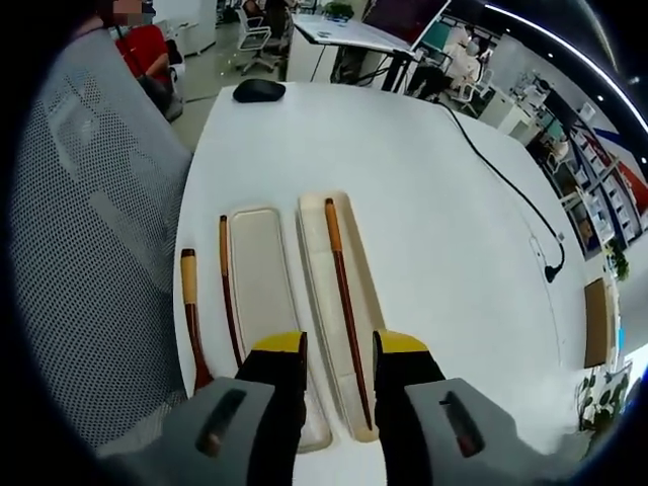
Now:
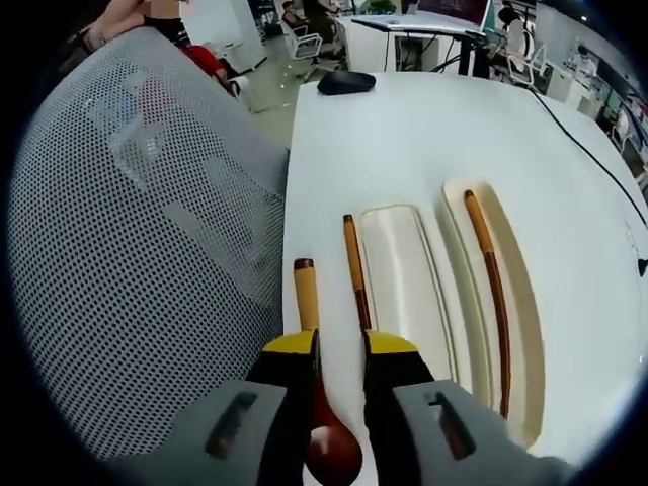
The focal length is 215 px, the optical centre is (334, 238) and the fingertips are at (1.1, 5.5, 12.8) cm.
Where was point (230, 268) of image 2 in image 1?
[140, 255]
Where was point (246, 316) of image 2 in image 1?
[149, 298]
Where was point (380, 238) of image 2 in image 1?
[246, 237]
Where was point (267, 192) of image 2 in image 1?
[175, 186]
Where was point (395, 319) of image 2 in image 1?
[252, 306]
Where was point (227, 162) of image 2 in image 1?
[145, 158]
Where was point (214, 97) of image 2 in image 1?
[138, 99]
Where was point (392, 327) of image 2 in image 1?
[249, 313]
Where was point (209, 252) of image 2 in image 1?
[123, 241]
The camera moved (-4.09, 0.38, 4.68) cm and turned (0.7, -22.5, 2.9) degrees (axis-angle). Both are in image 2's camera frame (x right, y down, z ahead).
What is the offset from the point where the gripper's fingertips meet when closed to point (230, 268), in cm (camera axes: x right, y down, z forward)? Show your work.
In image 1: (140, 255)
Lens distortion: too large to triangulate
Depth by eye ≈ 14.9 cm
Right of the camera ≈ -7.9 cm
Down from the camera ≈ 2.3 cm
Offset = (right, down, depth) − fingertips = (-7.9, 2.3, 14.9) − (1.1, 5.5, 12.8) = (-9.0, -3.2, 2.1) cm
Between the fingers? no
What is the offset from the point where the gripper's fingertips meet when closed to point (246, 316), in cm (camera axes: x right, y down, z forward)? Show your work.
In image 1: (149, 298)
Lens distortion: too large to triangulate
Depth by eye ≈ 14.7 cm
Right of the camera ≈ -6.7 cm
Down from the camera ≈ 6.0 cm
Offset = (right, down, depth) − fingertips = (-6.7, 6.0, 14.7) − (1.1, 5.5, 12.8) = (-7.8, 0.5, 1.9) cm
Between the fingers? no
